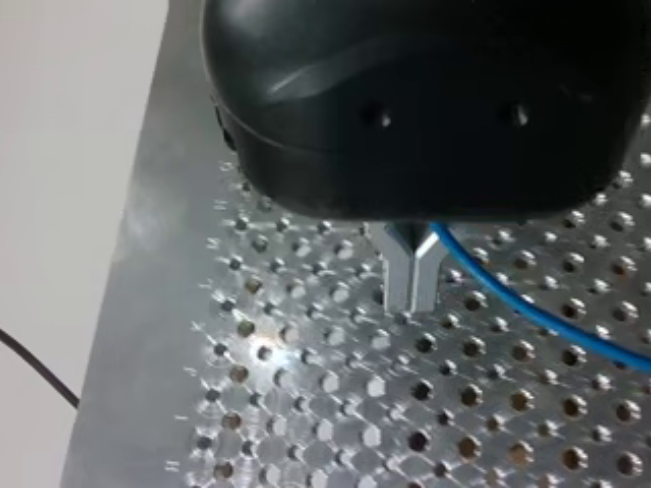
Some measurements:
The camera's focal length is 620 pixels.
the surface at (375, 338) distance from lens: 0.272 meters
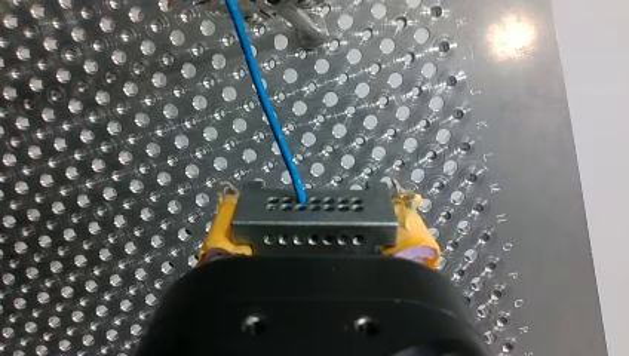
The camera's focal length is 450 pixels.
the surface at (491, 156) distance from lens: 0.298 meters
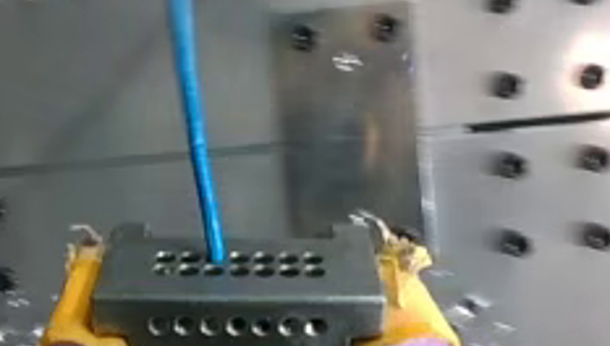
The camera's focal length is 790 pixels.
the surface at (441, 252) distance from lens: 0.335 meters
